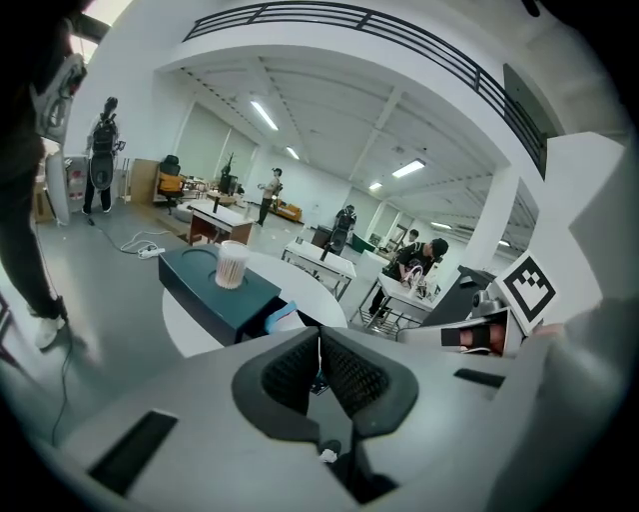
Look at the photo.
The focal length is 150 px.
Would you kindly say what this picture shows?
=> It shows a gripper's fisheye view of a large white room where several people are among tables and equipment, with a round white table just ahead.
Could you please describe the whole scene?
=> A wide, fisheye view shows a bright indoor workspace with white walls, a grey floor and a curved balcony with a dark railing above. Several people are standing around the room among white tables, some of them wearing backpack-like gear. In the foreground, dark gripper jaws point towards a round white table holding a dark green box-like object with a clear container of thin sticks on it.
Which is closer: point (298, 203), the box at (215, 291)?
=> box at (215, 291)
